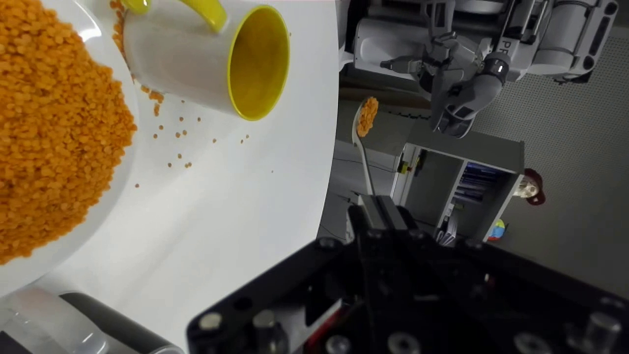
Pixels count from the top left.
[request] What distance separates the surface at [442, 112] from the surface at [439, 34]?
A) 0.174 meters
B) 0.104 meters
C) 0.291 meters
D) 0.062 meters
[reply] C
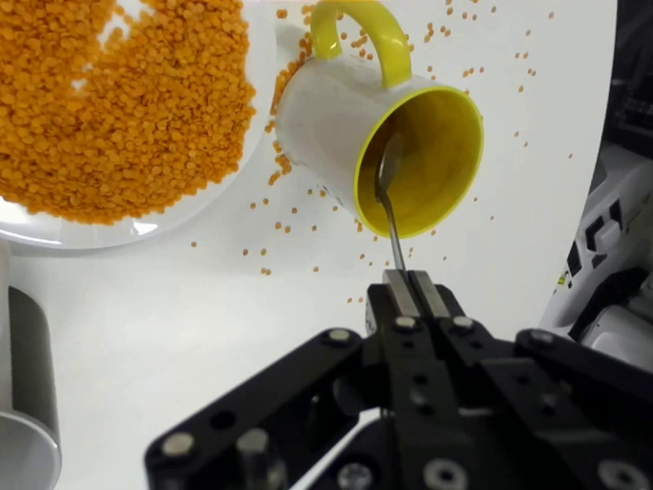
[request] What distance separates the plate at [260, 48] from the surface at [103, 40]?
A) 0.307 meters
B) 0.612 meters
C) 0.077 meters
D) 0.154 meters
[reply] C
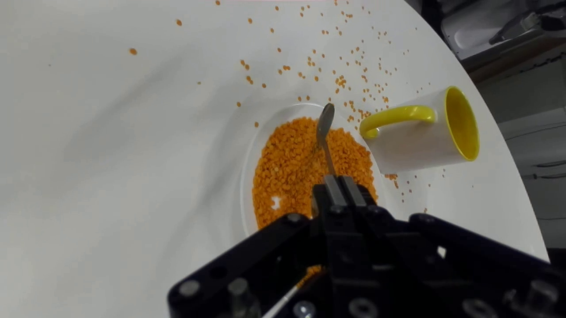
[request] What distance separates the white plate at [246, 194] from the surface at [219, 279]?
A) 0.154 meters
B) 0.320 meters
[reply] A
